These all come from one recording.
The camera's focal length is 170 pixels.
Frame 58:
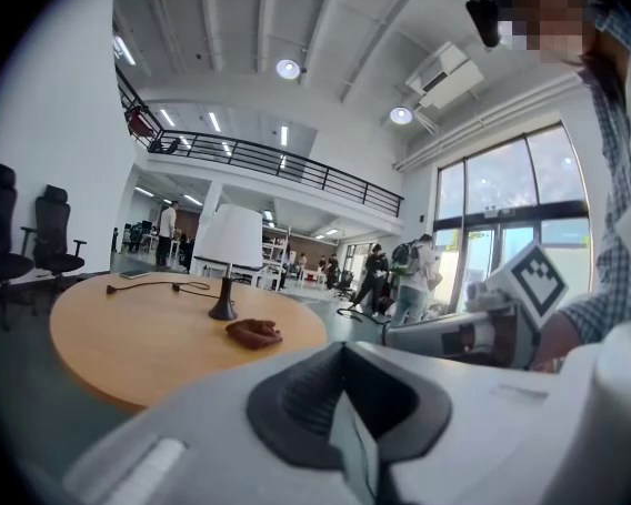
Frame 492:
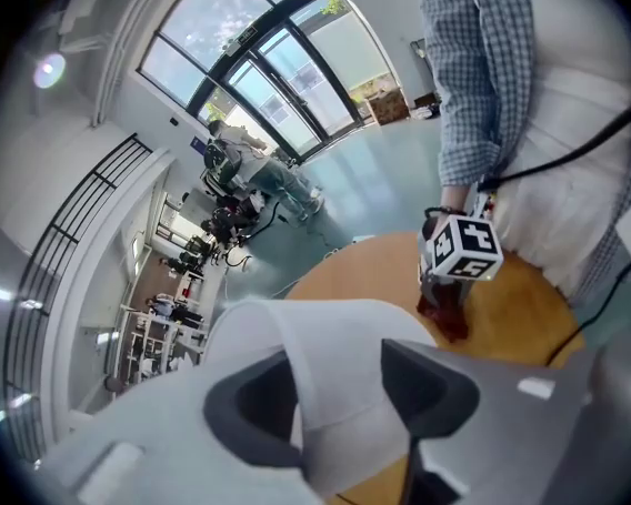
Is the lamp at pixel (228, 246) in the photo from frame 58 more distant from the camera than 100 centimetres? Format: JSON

{"answer": false}

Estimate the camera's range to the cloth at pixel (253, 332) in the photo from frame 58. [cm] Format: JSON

{"answer_cm": 40}

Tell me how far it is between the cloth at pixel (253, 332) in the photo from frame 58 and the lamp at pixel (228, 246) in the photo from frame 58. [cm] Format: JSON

{"answer_cm": 24}

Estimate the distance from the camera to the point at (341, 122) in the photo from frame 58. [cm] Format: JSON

{"answer_cm": 422}

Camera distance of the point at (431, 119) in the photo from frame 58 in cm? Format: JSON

{"answer_cm": 293}

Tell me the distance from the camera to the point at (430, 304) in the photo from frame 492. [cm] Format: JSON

{"answer_cm": 30}

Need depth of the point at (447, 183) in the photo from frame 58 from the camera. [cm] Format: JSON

{"answer_cm": 322}

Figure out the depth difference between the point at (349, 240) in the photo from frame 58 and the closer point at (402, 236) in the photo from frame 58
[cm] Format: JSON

{"answer_cm": 222}

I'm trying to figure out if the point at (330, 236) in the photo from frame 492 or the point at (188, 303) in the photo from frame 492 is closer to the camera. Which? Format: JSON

{"answer": "point at (330, 236) in the photo from frame 492"}

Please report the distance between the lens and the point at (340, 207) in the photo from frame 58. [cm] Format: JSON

{"answer_cm": 400}

